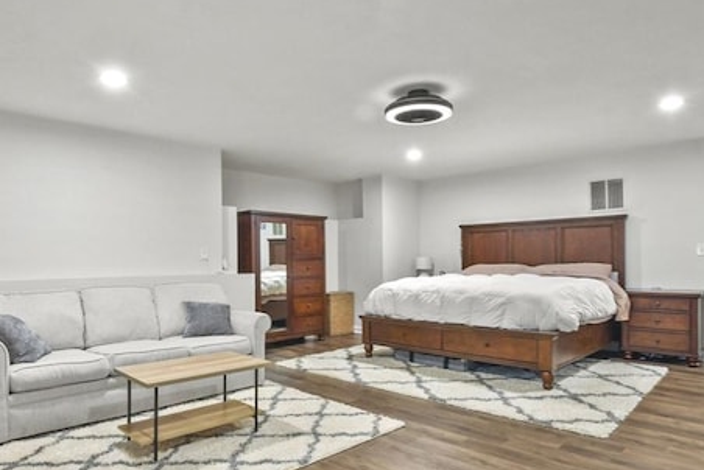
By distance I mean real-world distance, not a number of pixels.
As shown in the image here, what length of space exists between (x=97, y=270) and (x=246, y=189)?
9.21 ft

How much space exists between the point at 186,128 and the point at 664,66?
3.84 metres

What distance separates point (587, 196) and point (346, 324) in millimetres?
3687

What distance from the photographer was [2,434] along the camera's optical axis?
2895mm

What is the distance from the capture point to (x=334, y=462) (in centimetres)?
268

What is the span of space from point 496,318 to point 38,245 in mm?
4108

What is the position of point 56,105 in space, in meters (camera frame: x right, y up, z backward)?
(-2.34, 1.02, -3.88)

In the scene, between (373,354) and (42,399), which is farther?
(373,354)

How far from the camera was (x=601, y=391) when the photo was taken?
412 cm

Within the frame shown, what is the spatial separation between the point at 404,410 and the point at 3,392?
2.66m

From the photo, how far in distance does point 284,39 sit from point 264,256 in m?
3.77

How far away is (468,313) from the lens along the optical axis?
475cm

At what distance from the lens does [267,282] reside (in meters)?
6.35

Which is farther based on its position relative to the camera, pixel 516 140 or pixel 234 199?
pixel 234 199

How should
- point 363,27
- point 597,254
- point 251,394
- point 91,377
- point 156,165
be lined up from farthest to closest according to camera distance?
point 597,254
point 156,165
point 251,394
point 91,377
point 363,27

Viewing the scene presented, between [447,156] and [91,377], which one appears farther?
[447,156]

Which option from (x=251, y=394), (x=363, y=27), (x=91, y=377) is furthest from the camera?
(x=251, y=394)

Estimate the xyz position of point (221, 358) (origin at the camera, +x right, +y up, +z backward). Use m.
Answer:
(-0.90, -0.86, -3.33)

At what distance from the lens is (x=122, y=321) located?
4.04 meters

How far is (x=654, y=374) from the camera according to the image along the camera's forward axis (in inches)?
187

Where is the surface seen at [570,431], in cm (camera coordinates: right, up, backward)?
(142, -128, -318)

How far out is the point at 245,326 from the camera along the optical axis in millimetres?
4353

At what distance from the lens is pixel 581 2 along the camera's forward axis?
253 cm
